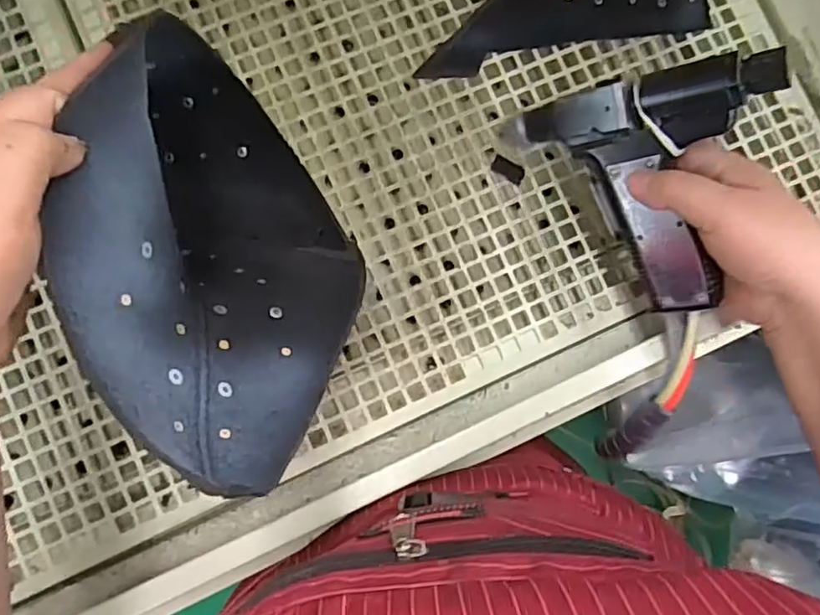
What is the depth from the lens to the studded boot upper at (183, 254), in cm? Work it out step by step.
Edge pixels: (63, 103), (307, 433)
Actual span parallel to the image plane ≈ 20.7 cm
Apparent span = √((307 - 63)² + (433 - 103)²) = 410 px
Focal length ≈ 620 px
Distance from the camera = focal length × actual span / apparent span = 620 × 20.7 / 410 = 31.3 cm
